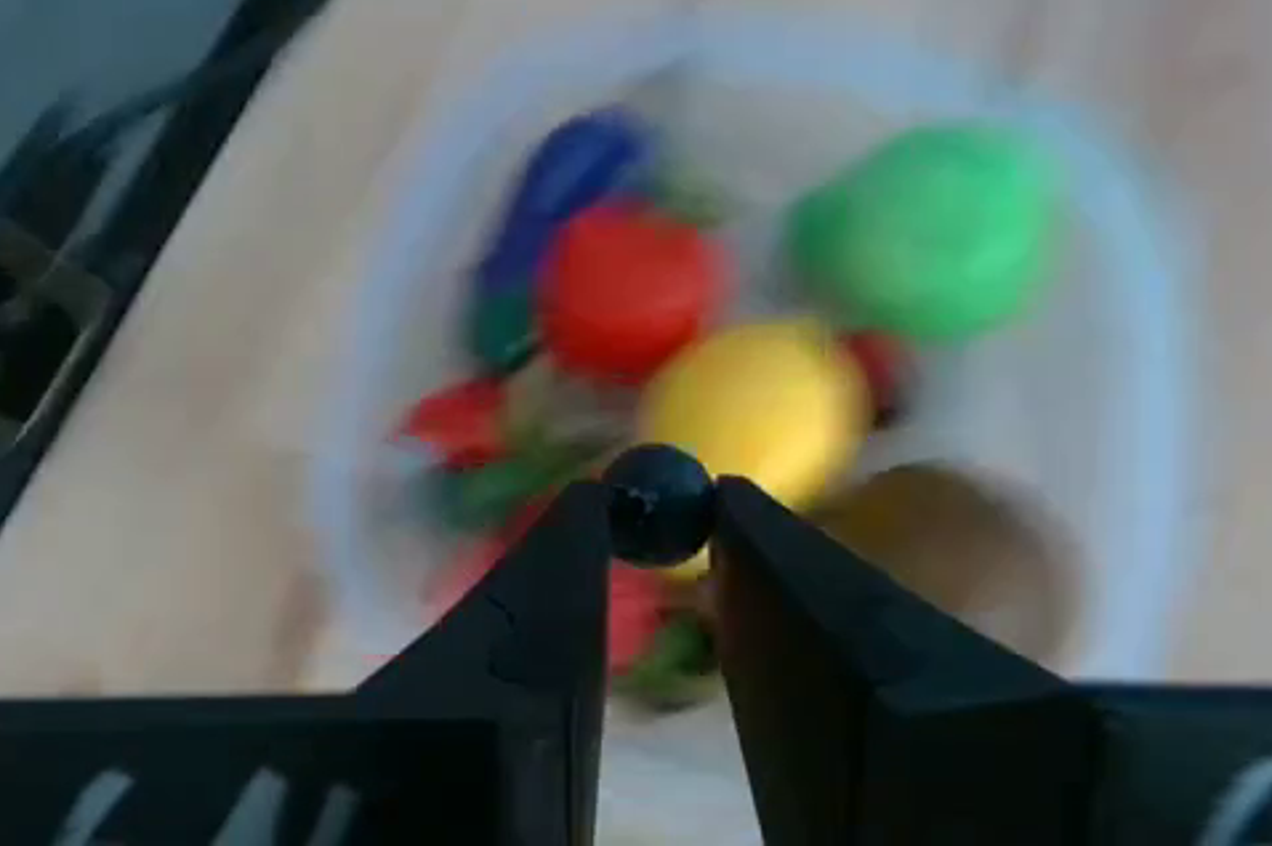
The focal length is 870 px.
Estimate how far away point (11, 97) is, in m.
0.270
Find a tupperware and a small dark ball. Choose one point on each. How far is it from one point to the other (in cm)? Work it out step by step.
Tupperware: at (1158, 421), depth ≈ 21.3 cm
Small dark ball: at (655, 506), depth ≈ 10.4 cm
Offset in the image plane ≈ 13.4 cm
Depth offset = 21.3 - 10.4 = 10.9 cm
Total distance = √(offset in the image plane² + depth offset²) = √(13.4² + 10.9²) = 17.3 cm
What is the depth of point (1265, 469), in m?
0.207
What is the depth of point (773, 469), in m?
0.166
